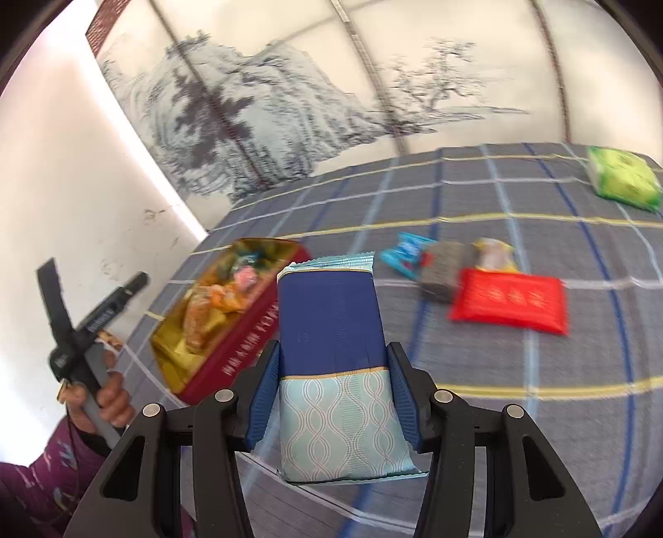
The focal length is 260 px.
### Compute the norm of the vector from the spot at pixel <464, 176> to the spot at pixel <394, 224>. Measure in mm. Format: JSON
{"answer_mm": 171}

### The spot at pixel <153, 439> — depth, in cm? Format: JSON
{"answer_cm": 4.8}

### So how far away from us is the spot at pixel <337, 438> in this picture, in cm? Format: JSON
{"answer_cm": 8.6}

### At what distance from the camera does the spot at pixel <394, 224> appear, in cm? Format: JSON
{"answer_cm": 34.2}

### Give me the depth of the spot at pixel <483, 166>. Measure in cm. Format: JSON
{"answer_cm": 36.6}

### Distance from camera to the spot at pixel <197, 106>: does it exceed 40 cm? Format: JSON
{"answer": true}

